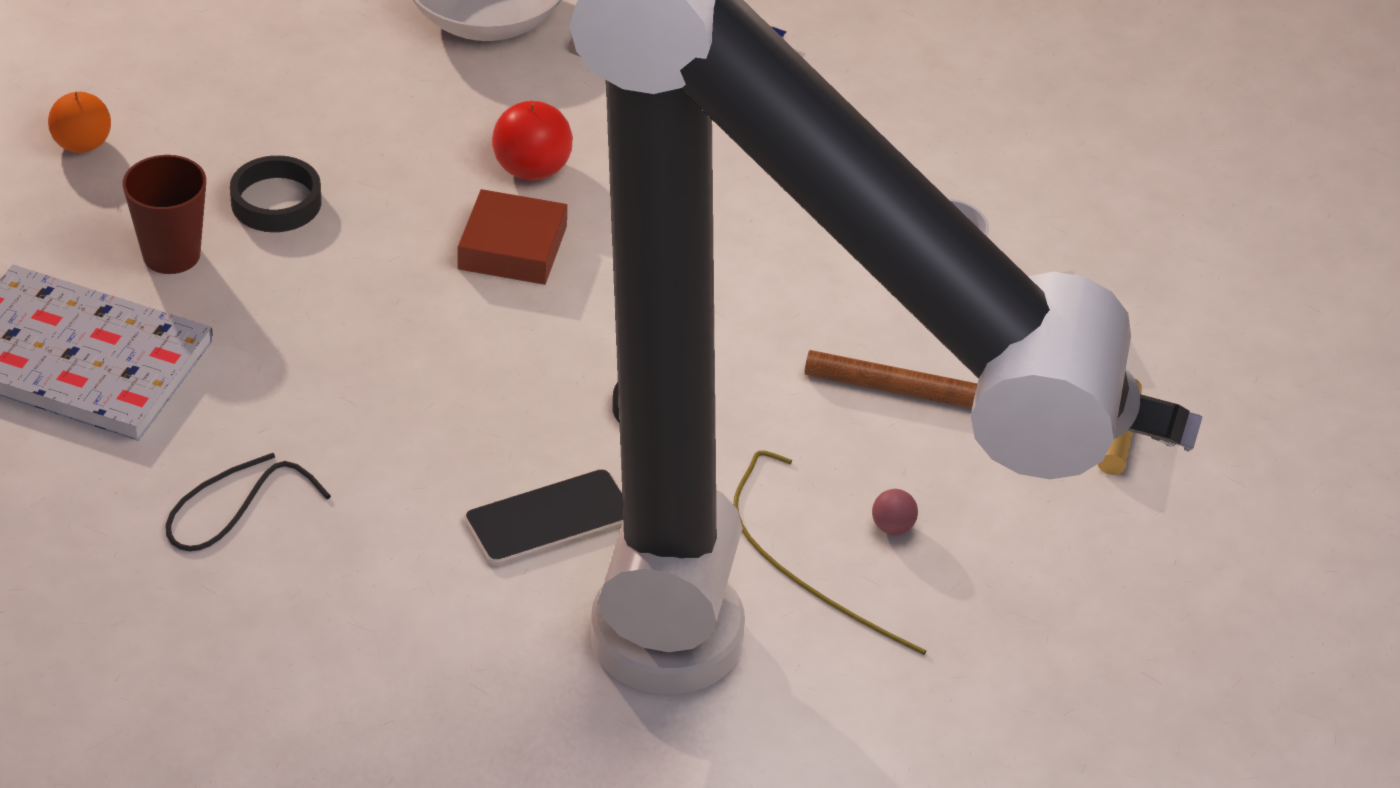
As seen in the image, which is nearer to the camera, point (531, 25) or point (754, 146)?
point (754, 146)

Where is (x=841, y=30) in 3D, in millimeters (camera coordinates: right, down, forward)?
(155, -398, 3517)

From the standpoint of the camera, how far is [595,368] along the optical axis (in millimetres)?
3123

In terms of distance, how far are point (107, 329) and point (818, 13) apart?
0.899 m

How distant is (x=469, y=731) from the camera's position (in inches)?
110.00

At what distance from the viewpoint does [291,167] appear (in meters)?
3.289

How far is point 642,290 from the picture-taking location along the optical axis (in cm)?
253.8

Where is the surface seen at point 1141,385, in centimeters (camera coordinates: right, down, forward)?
(42.8, -0.8, 311.1)

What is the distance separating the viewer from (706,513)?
8.964ft

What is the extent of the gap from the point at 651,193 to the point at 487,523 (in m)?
0.587

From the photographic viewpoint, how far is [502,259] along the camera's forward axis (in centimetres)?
319.2

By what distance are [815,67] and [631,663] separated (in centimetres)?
90.0

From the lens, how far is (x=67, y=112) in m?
3.277

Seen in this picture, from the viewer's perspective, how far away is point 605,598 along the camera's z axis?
2773 mm

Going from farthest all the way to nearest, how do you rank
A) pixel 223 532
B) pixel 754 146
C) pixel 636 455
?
pixel 223 532
pixel 636 455
pixel 754 146

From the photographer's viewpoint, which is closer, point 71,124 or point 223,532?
point 223,532

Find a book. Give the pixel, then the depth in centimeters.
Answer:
[91, 352], 308.1 centimeters

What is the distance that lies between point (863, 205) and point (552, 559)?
71.7cm
